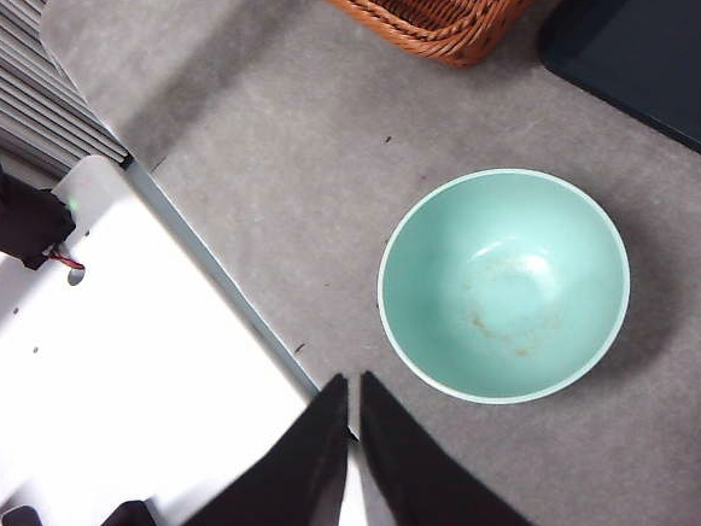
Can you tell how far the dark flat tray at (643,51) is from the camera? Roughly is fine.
13 inches, roughly.
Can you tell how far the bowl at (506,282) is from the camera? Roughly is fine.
13 inches, roughly.
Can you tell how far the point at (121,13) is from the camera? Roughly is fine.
22 inches, roughly.
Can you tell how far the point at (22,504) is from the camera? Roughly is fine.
16 inches, roughly.
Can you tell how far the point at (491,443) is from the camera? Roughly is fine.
12 inches, roughly.
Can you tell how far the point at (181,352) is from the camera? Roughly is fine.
15 inches, roughly.
